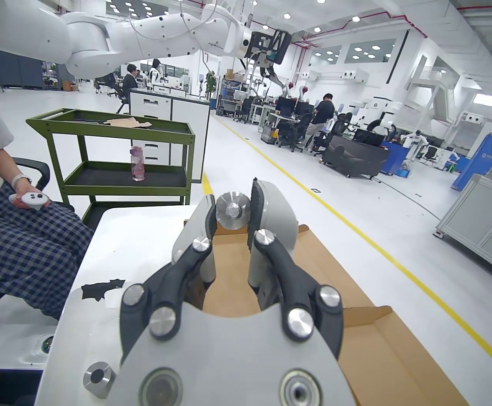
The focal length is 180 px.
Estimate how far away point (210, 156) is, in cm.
307.4
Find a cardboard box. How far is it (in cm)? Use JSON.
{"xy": [386, 367], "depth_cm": 32.4}
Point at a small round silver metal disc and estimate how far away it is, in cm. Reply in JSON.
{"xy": [233, 210], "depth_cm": 13.0}
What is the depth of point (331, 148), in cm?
398.5
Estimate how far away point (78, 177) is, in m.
1.028
